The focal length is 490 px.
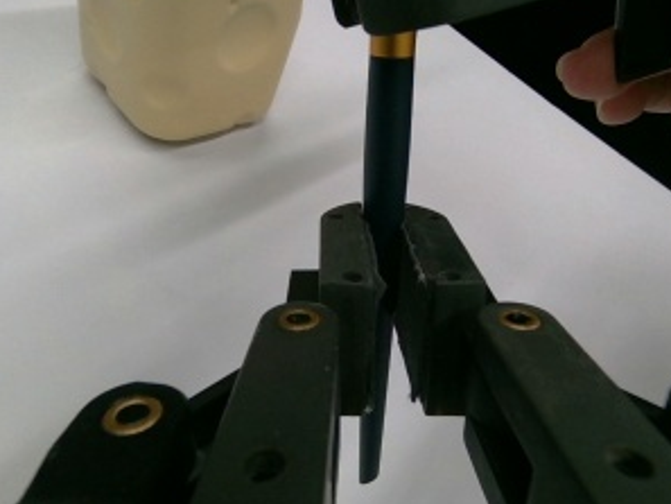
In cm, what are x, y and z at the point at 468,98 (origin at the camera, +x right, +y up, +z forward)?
(10.7, 12.4, 39.0)

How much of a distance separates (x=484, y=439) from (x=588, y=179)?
0.36m

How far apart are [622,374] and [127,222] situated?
26.0 centimetres

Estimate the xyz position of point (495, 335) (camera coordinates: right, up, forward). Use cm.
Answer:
(2.4, -1.2, 7.3)

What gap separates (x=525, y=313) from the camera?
0.08m

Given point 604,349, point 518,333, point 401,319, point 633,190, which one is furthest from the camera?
point 633,190

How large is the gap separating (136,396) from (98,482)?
0.01 m

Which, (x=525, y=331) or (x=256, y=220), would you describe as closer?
(x=525, y=331)

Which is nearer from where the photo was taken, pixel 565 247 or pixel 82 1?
pixel 82 1

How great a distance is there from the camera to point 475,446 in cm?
8.0

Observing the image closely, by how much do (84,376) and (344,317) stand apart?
0.13m

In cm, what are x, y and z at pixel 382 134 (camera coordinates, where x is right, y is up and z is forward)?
(0.9, 2.2, 9.0)

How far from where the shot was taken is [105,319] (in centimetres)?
18.5

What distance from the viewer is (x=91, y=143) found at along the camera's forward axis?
234mm

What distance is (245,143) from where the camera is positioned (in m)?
0.27

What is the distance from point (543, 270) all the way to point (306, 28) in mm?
245

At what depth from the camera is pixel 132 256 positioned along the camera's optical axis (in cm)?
20.5

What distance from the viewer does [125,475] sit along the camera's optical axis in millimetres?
51

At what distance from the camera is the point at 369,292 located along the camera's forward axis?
8.2cm

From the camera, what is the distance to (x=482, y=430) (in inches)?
3.12

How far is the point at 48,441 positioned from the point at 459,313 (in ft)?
0.47

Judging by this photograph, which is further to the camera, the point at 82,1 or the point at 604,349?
the point at 604,349

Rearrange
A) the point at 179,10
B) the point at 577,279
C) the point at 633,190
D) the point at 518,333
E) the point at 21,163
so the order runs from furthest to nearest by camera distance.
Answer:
the point at 633,190 → the point at 577,279 → the point at 21,163 → the point at 179,10 → the point at 518,333
